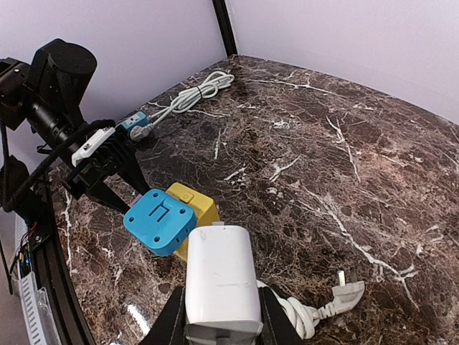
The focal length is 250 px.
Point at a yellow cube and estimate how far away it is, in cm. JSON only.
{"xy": [204, 208], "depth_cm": 24.5}
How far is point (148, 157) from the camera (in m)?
0.482
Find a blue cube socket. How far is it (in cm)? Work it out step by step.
Position in the image: (160, 221)
Endpoints: (141, 242), (178, 200)
Size in the image = √((178 - 141)² + (242 - 200)²) = 56 px
True size ≈ 5.4 cm
Distance from the camera = focal length · true size / size in the image = 250 · 5.4 / 56 = 24.1 cm
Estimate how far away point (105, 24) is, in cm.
52.8
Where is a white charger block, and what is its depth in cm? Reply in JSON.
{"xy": [222, 300], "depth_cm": 7.6}
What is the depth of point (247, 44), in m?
0.754
